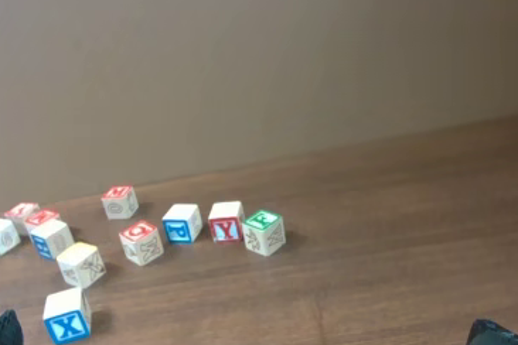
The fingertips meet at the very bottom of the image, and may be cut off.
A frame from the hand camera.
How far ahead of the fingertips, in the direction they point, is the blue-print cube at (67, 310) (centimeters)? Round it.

Around 21 cm

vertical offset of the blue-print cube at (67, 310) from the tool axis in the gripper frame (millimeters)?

181 mm down

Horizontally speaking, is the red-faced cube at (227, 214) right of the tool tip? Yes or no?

No

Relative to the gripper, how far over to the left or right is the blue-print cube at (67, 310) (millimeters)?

142 mm left

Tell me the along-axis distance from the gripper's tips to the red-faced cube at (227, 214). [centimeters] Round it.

Around 33 cm

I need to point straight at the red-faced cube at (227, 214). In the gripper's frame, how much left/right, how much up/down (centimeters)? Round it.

2 cm left / 16 cm down

